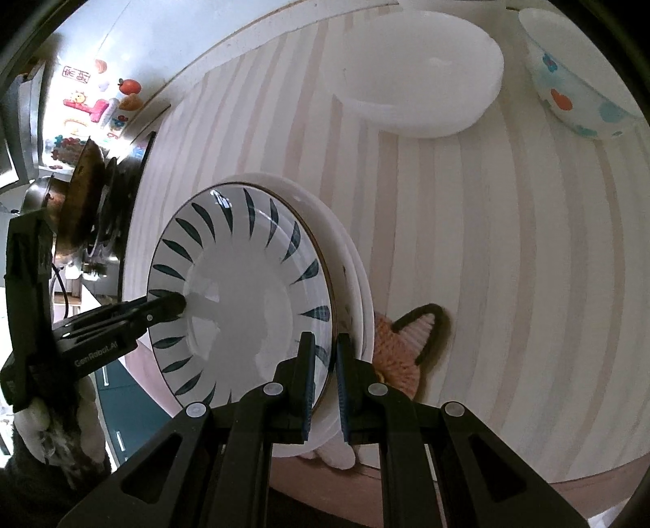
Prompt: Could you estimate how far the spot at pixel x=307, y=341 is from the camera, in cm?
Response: 10.9

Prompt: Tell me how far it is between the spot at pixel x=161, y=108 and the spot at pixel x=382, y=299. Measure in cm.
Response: 58.8

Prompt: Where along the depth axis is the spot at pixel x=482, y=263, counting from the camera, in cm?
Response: 13.3

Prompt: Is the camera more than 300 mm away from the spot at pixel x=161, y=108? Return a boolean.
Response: true

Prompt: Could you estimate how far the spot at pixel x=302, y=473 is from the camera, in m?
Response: 0.182

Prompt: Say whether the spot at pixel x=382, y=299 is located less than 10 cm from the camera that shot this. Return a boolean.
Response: false

